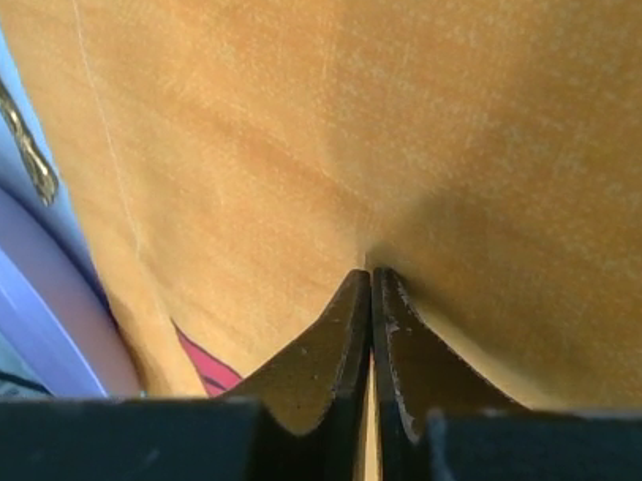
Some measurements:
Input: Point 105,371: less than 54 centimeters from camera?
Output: yep
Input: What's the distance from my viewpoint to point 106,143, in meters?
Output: Somewhere near 0.208 meters.
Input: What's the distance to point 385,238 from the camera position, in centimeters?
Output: Estimated at 13.4 centimeters.
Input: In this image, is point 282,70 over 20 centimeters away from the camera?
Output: nope
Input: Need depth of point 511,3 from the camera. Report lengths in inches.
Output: 3.3 inches, roughly.
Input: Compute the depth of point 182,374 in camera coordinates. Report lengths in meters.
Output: Roughly 0.290 meters.
